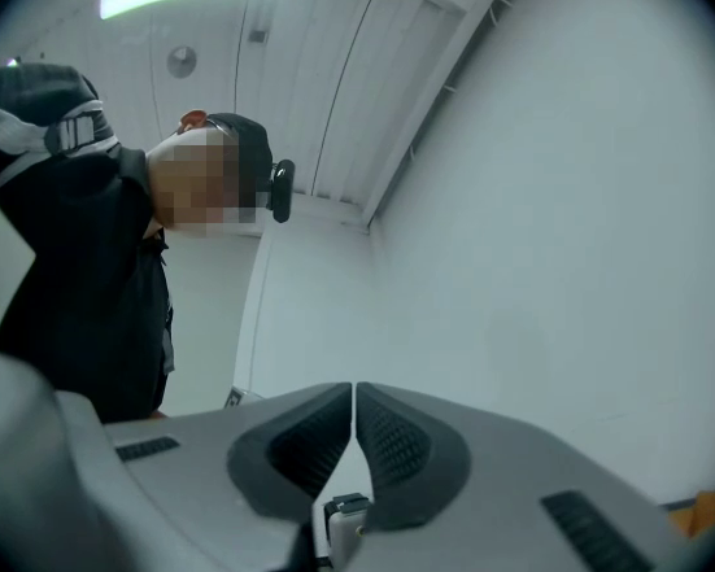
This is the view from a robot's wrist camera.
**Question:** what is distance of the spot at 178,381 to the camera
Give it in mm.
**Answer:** 955 mm

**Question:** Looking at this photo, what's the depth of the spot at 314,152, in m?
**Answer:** 1.419 m

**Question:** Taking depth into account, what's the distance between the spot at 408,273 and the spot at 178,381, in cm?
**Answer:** 175.2 cm

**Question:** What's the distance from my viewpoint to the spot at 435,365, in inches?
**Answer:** 37.4 in

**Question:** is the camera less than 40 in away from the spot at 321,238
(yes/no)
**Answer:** No

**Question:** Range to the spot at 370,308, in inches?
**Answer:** 59.6 in

